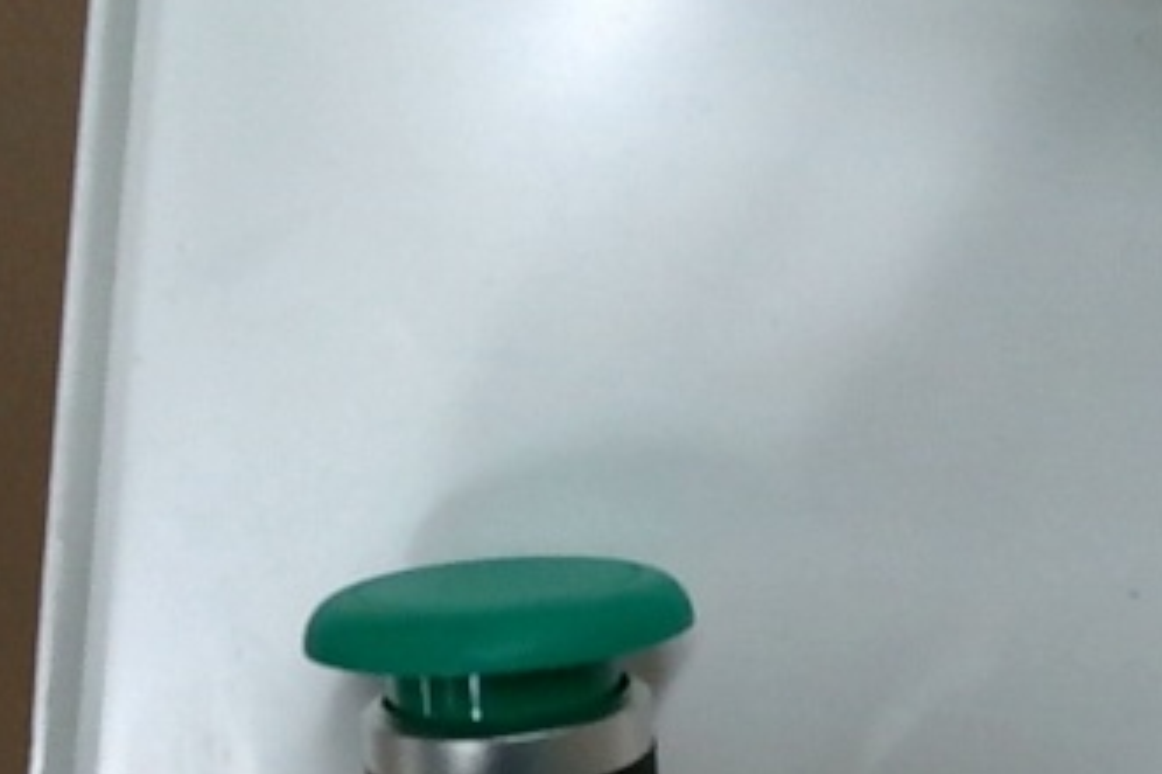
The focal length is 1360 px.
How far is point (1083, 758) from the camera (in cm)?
20.3
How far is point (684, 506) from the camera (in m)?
0.197
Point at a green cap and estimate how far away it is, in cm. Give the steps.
Pixel: (488, 642)
Opposite edges: (306, 646), (652, 646)
Span in the image = 652 − 306 = 346 px
Physical span ≈ 3.4 cm
Distance = focal length × physical span ÷ span in the image = 1360 × 3.4 ÷ 346 = 13.4 cm
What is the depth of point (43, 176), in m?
0.228
